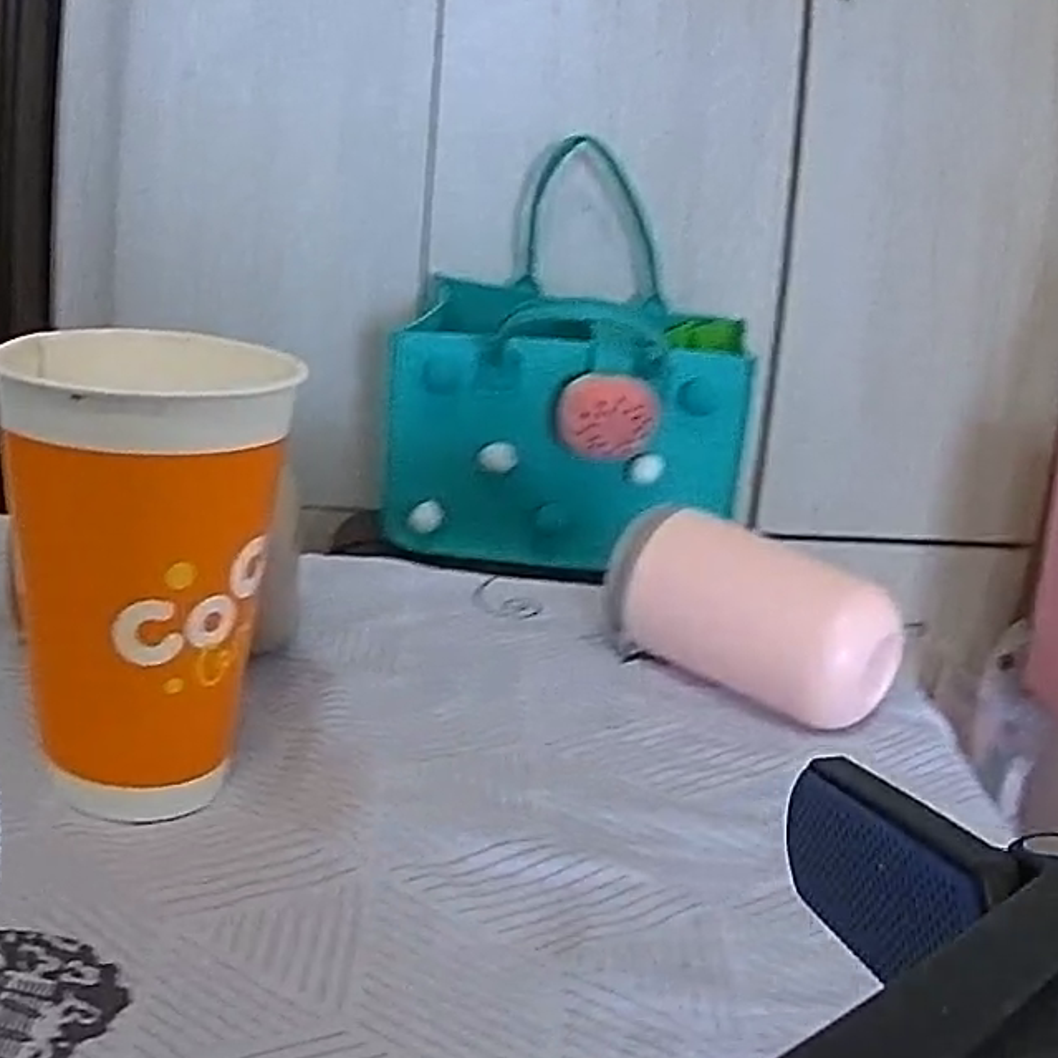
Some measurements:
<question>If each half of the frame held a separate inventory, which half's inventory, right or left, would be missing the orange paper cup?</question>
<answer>right</answer>
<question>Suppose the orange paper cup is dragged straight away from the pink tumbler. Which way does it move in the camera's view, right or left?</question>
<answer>left</answer>
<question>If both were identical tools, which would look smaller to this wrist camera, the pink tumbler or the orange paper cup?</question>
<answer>the pink tumbler</answer>
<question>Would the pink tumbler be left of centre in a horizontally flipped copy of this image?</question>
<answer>yes</answer>
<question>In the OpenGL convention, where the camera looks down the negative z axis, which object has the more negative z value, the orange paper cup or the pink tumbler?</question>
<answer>the pink tumbler</answer>
